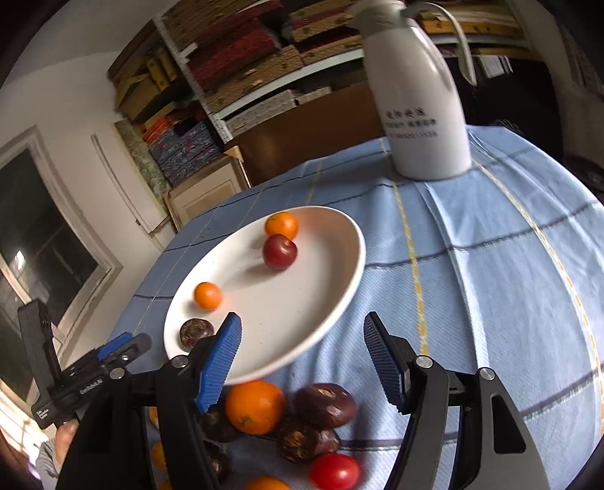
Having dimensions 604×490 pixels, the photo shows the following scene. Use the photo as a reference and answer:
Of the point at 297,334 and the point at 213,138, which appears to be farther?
the point at 213,138

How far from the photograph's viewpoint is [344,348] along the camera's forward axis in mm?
178

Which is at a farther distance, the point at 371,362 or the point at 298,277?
the point at 298,277

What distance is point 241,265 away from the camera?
0.33 metres

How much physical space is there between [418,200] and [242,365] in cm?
28.8

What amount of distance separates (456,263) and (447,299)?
42 mm

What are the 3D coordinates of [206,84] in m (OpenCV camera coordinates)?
(-0.478, -0.848, 0.840)

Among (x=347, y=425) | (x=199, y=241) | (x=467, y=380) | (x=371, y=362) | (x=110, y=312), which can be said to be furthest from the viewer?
(x=110, y=312)

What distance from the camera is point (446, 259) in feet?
0.63

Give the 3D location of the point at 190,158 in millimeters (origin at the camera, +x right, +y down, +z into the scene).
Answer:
(-731, -635, 1274)

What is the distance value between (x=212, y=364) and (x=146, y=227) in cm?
154.5

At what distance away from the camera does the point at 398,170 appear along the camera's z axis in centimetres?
35.1

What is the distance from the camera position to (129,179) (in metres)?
1.13

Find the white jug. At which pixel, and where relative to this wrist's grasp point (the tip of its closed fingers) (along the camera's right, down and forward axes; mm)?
[419,102], offset (153, -242, 101)

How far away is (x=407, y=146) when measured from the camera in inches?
11.43

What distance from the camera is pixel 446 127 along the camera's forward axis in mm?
238

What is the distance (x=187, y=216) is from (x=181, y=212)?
2.21 inches

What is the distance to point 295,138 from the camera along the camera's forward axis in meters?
1.05
